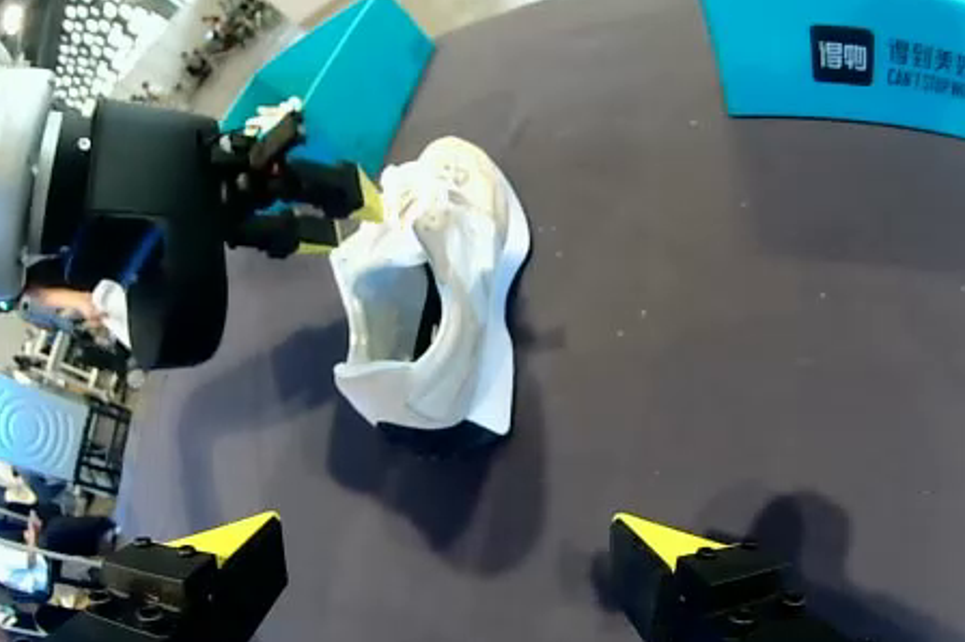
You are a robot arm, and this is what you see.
**does moving the teal box located at (358, 70) to the shoe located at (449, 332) mean bringing it closer to the camera or farther from the camera?**
Closer

**The gripper's maximum opening is 6 centimeters. Is the shoe too wide to go between the fingers?**
Yep

**Tell me whether the teal box located at (358, 70) needs to go down or up in the image to reach the shoe.**
Down

